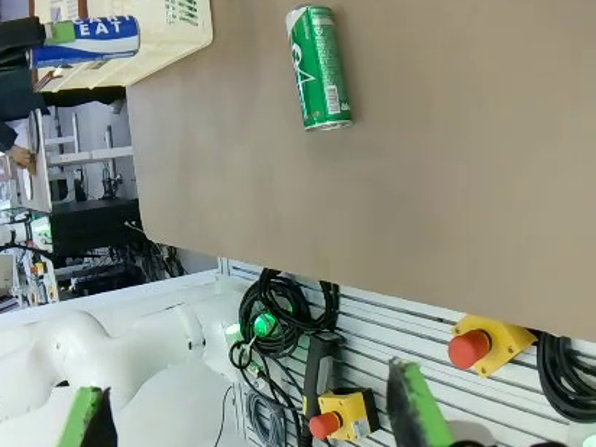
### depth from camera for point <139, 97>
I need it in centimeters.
101.5 cm

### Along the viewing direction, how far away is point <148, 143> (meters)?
1.017 m

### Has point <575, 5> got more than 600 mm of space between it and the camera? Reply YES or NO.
NO

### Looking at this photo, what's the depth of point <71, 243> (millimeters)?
2673 mm

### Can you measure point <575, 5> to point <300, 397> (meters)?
0.799 m

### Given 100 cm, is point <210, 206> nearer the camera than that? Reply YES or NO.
YES

